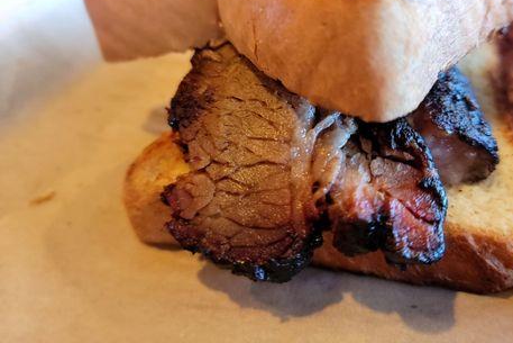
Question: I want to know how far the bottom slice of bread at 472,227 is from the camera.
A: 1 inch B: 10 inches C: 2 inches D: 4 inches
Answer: B

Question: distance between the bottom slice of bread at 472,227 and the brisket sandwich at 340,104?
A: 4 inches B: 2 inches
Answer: B

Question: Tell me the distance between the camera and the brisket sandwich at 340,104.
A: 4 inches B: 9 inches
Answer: B

